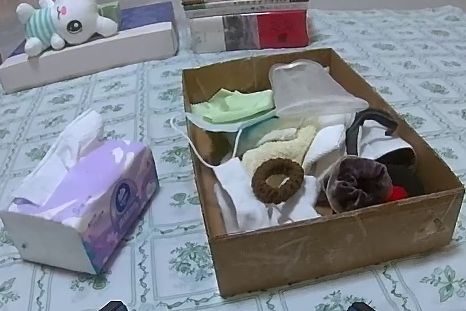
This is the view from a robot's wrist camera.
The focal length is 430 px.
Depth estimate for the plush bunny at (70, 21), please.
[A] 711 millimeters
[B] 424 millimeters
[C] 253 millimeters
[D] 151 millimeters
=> A
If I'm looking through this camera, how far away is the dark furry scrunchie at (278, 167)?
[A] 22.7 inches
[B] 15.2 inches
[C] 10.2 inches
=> B
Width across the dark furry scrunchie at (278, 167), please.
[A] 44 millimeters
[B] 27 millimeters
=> A
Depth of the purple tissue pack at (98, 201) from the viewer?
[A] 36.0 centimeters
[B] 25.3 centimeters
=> A
